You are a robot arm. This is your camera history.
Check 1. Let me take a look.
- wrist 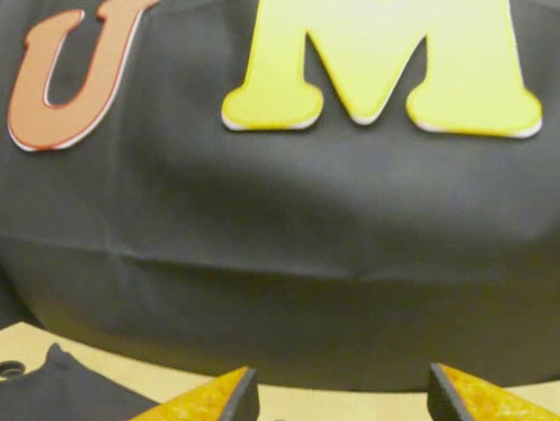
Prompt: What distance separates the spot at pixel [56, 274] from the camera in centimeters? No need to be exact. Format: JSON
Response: {"answer_cm": 50}

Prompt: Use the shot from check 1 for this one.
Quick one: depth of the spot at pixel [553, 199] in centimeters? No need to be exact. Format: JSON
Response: {"answer_cm": 32}

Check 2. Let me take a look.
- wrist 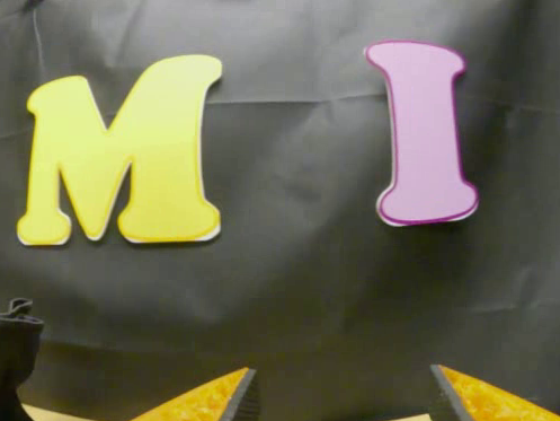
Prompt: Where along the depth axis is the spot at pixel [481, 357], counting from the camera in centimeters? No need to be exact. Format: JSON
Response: {"answer_cm": 50}

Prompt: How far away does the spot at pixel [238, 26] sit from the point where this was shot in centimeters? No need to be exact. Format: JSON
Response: {"answer_cm": 56}

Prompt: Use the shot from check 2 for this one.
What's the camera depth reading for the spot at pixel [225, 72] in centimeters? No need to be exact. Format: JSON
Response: {"answer_cm": 54}

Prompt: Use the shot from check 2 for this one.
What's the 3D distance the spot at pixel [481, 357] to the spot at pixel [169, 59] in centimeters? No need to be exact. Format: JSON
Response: {"answer_cm": 78}

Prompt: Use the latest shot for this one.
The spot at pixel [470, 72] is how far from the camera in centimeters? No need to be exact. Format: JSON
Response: {"answer_cm": 50}

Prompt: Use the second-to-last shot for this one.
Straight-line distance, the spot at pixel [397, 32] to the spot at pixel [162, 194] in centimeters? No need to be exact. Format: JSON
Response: {"answer_cm": 36}

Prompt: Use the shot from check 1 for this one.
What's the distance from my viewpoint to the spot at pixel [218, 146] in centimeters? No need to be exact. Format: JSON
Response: {"answer_cm": 42}

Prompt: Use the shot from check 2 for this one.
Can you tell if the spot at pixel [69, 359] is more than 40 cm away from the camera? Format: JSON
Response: {"answer": true}

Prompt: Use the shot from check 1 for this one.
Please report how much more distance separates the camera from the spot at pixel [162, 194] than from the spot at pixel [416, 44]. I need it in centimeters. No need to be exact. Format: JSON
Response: {"answer_cm": 8}

